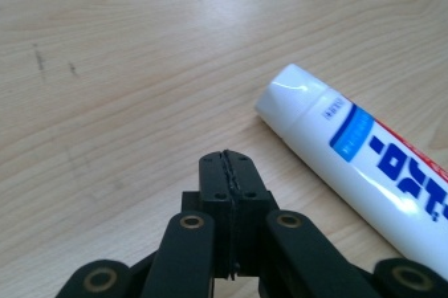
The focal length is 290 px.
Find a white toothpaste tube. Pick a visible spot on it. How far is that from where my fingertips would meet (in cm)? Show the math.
Where the fingertips would meet: pixel (216, 178), depth ≈ 11.4 cm
White toothpaste tube: pixel (411, 200), depth ≈ 14.1 cm
Forward = object depth - fingertip depth = 14.1 - 11.4 = 2.7 cm
Right of the fingertips ≈ 9.8 cm
Down from the fingertips ≈ 1.3 cm
Total distance = sqrt(forward^2 + right^2 + down^2) = sqrt(2.7^2 + 9.8^2 + 1.3^2) = 10.2 cm
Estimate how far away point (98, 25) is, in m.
0.231
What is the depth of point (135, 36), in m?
0.226
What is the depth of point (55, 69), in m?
0.209
